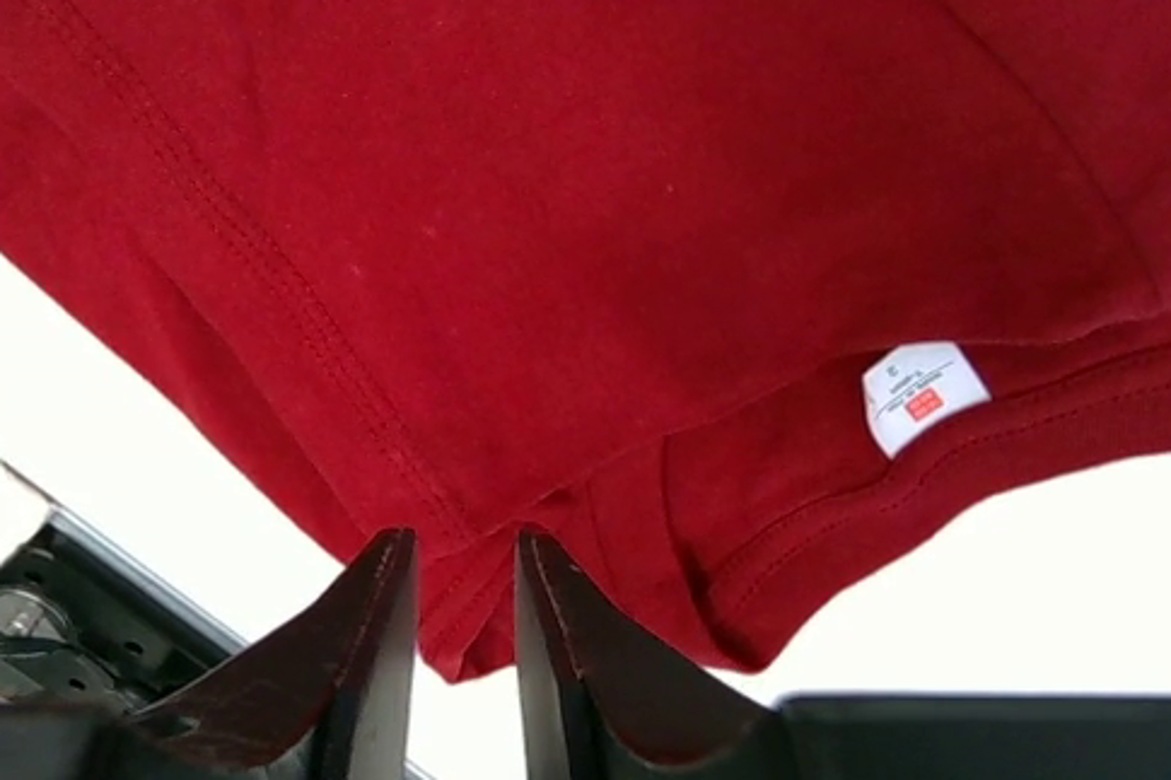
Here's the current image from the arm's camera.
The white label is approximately 2.3 cm in width.
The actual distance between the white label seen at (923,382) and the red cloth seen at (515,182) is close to 9.7 cm.
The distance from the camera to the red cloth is 19.0 cm.
